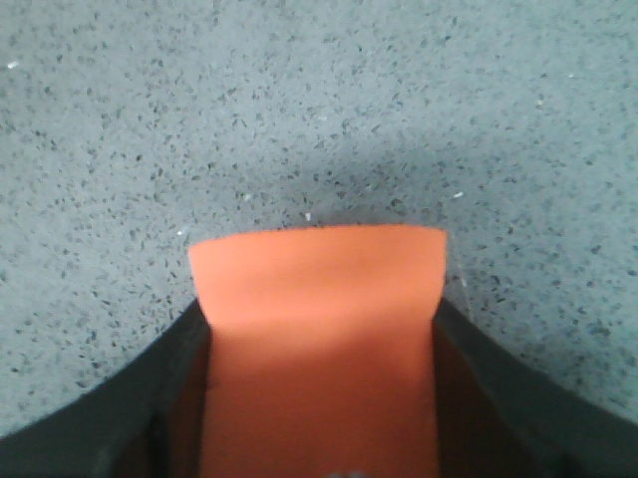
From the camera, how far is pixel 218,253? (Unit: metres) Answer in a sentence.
In this image, the depth of pixel 218,253 is roughly 0.102 metres.

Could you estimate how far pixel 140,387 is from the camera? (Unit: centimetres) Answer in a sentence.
Measured from the camera, pixel 140,387 is 7.8 centimetres away.

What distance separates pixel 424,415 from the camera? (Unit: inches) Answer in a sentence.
The depth of pixel 424,415 is 3.9 inches.

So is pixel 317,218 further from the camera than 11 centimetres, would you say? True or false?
True

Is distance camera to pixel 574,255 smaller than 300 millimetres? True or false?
True

